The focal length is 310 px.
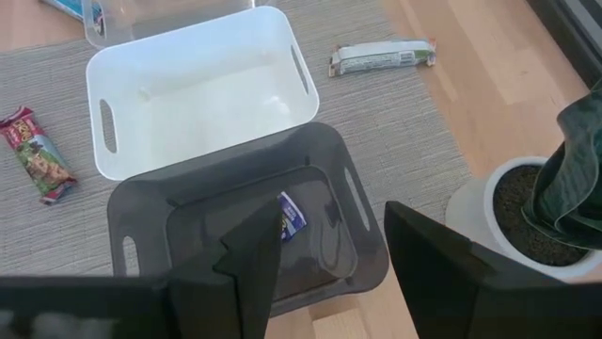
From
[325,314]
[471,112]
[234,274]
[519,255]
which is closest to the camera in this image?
[234,274]

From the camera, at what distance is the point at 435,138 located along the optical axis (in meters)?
0.336

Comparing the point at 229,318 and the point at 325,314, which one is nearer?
the point at 229,318

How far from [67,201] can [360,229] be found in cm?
30.2

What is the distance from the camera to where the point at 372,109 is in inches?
13.69

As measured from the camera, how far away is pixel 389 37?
1.243 feet

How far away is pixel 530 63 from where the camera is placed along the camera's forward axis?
0.367m

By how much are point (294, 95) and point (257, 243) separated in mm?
294

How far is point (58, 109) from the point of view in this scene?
1.155ft

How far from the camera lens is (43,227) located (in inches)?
12.16

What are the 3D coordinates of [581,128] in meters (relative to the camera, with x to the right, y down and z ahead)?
(0.139, -0.020, 0.150)

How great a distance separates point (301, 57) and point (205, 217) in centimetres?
18.3

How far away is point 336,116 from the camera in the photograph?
13.59 inches

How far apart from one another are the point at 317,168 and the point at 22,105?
351 millimetres

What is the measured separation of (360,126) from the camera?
0.341 meters

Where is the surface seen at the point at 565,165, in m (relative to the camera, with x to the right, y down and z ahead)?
(0.147, -0.003, 0.167)

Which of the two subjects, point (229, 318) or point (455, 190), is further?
point (455, 190)
